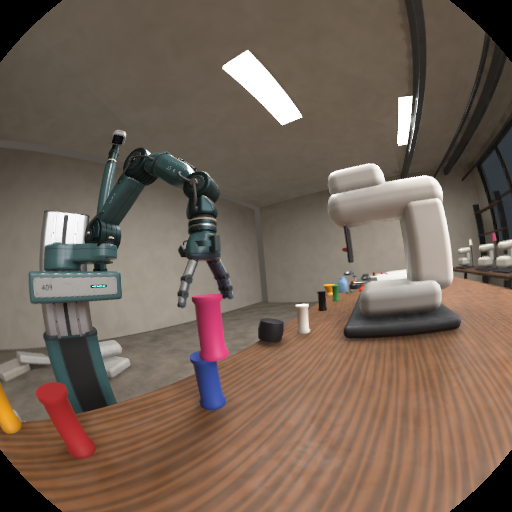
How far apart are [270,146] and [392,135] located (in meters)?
2.515

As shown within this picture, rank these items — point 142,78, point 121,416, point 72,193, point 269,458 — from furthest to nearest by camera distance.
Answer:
point 72,193
point 142,78
point 121,416
point 269,458

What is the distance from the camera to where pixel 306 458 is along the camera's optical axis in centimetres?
17.0

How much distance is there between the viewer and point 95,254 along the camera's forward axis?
39.6 cm

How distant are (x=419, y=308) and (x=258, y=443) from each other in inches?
28.53

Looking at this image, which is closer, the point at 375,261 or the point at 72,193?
the point at 72,193

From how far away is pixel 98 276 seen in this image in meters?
0.396

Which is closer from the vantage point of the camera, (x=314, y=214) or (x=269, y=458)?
(x=269, y=458)

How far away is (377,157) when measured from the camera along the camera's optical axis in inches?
137.41

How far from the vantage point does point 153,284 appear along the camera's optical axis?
3720 millimetres

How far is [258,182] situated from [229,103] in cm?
279.5

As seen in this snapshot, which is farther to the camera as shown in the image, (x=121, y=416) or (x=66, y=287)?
(x=66, y=287)

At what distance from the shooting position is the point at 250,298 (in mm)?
6481

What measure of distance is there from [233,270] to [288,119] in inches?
177.27

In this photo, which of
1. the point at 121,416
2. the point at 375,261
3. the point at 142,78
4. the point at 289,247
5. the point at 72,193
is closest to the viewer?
the point at 121,416

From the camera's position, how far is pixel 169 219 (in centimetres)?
423.8

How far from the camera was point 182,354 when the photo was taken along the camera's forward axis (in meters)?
2.329

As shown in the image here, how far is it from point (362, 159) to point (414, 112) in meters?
1.982

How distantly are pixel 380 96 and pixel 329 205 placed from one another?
2.740 meters

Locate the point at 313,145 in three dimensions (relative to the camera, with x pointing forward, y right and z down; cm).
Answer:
(326.4, 113.2, -217.5)

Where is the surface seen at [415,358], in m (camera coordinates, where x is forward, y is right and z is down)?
(0.362, 0.454, 0.292)

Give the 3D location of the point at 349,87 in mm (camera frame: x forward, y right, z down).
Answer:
(1718, 1289, -2323)

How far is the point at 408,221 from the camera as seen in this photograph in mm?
643
